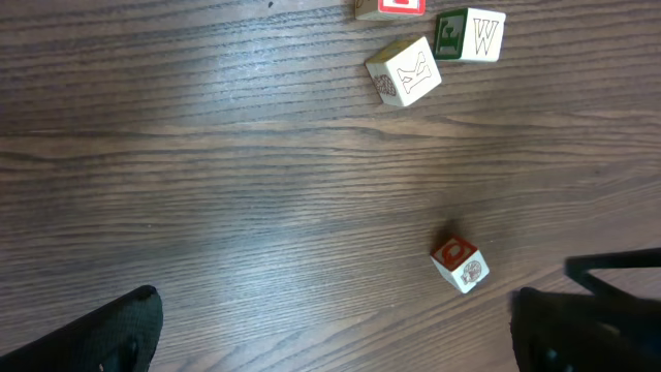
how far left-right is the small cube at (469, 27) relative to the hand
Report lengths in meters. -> right by 0.084 m
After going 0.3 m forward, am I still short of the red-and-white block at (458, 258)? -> nope
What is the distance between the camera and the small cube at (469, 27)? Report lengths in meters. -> 0.201 m
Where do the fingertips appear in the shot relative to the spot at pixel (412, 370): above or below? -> above
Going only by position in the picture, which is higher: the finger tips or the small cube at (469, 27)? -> the small cube at (469, 27)
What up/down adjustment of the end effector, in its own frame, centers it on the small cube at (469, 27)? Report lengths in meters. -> up by 0.070 m
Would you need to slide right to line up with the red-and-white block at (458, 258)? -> yep
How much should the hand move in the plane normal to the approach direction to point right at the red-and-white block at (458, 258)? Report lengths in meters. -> right by 0.102 m, then down by 0.099 m
